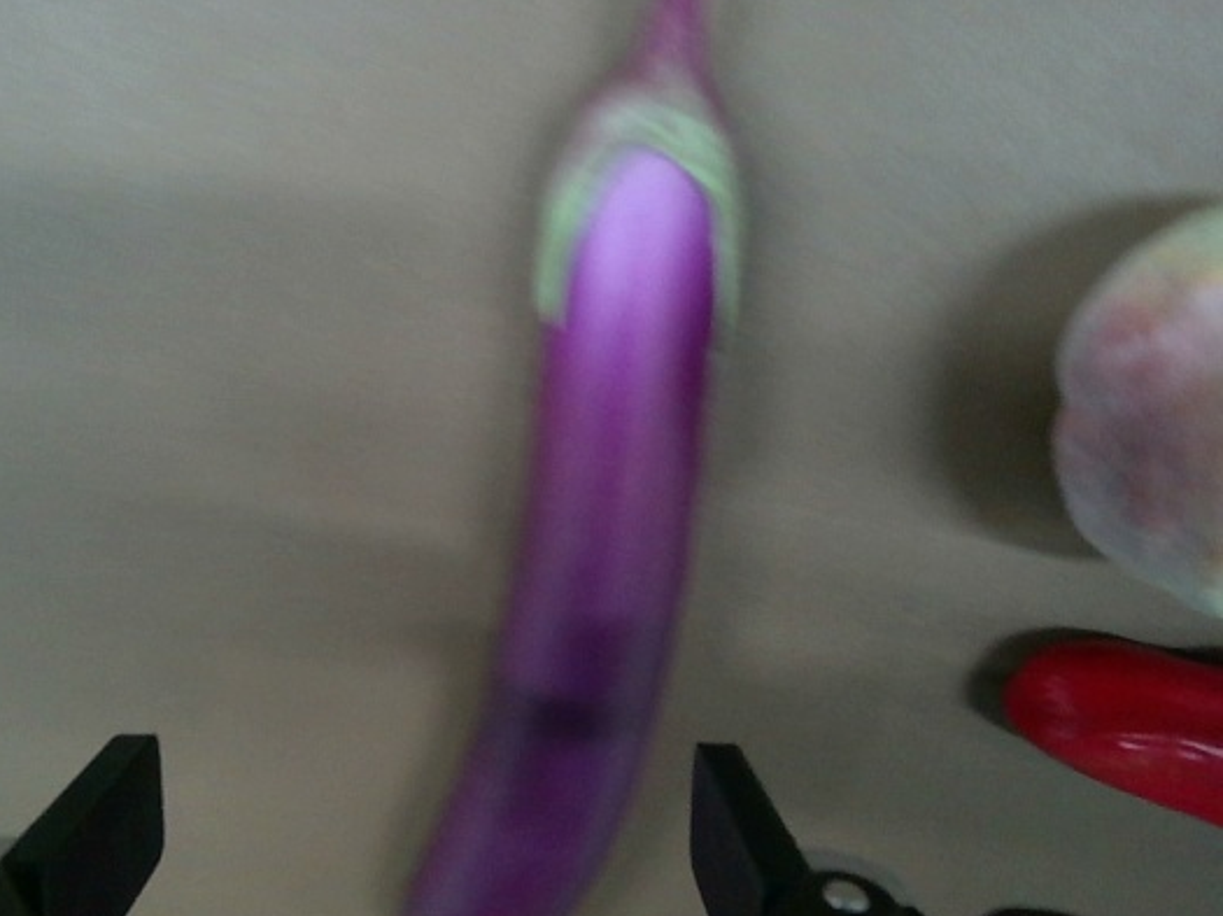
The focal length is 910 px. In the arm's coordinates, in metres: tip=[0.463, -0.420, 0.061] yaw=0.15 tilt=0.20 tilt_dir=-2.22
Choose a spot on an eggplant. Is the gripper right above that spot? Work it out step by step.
Eggplant: pixel (620, 490)
Where the gripper would land: (483, 636)
Gap right in the picture ≈ 0.034 m
Gap up in the picture ≈ 0.050 m
Picture right, in the arm's axes = (cos(yaw), sin(yaw)) = (cos(0.15), sin(0.15)) = (0.989, 0.149)
Picture up, in the arm's axes = (-sin(yaw), cos(yaw)) = (-0.149, 0.989)
Move = gap right × picture right + gap up × picture up = 0.034 × (0.989, 0.149) + 0.050 × (-0.149, 0.989) = (0.026, 0.055) m
Goal = tip + move = (0.463, -0.420) + (0.026, 0.055) = (0.489, -0.365) m
Length of the move = √(0.026² + 0.055²) = 0.061 m
Lined up (within 0.02 m)? 0.061 ≥ 0.02, so no
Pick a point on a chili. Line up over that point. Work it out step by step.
Chili: pixel (1126, 723)
Where the gripper would land: (483, 636)
Gap right in the picture ≈ 0.142 m
Gap up in the picture ≈ -0.005 m
Picture right, in the arm's axes = (cos(yaw), sin(yaw)) = (cos(0.15), sin(0.15)) = (0.989, 0.149)
Picture up, in the arm's axes = (-sin(yaw), cos(yaw)) = (-0.149, 0.989)
Move = gap right × picture right + gap up × picture up = 0.142 × (0.989, 0.149) + (-0.005) × (-0.149, 0.989) = (0.141, 0.016) m
Goal = tip + move = (0.463, -0.420) + (0.141, 0.016) = (0.604, -0.404) m
Length of the move = √(0.141² + 0.016²) = 0.142 m
Already lined up (within 0.02 m)? 0.142 ≥ 0.02, so no
